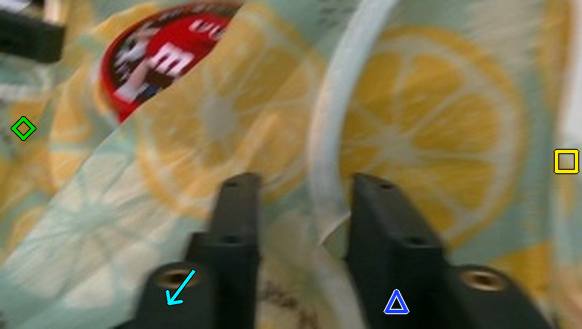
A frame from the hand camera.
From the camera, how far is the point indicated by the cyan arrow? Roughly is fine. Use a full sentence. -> From the lens, the point indicated by the cyan arrow is about 6 centimeters away.
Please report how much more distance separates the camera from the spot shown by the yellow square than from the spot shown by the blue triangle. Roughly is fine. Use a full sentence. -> From the camera, the spot shown by the yellow square is more distant than the spot shown by the blue triangle by 12 centimeters.
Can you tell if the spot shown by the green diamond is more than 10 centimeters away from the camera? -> yes
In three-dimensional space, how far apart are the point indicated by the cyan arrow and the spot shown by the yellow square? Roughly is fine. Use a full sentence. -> From the point indicated by the cyan arrow to the spot shown by the yellow square it is 19 centimeters.
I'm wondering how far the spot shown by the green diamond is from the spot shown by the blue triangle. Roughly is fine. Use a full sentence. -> The spot shown by the green diamond lies at a distance from the spot shown by the blue triangle of about 22 centimeters.
